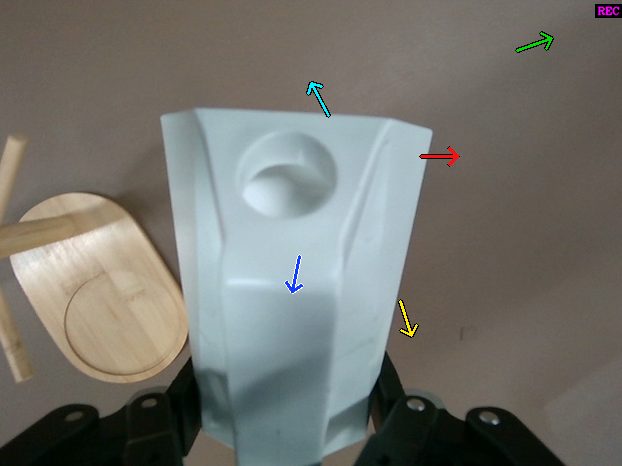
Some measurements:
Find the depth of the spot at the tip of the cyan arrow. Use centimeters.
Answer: 42.8 cm.
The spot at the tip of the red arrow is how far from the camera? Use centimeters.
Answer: 47.6 cm.
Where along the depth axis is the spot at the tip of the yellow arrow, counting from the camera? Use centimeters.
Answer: 49.4 cm.
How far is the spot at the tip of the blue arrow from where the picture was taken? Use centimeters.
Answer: 9.8 cm.
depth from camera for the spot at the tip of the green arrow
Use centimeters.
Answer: 48.1 cm.
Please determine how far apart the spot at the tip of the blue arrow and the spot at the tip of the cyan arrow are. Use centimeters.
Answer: 38.1 cm.
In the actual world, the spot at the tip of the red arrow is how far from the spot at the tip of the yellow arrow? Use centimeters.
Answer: 23.8 cm.
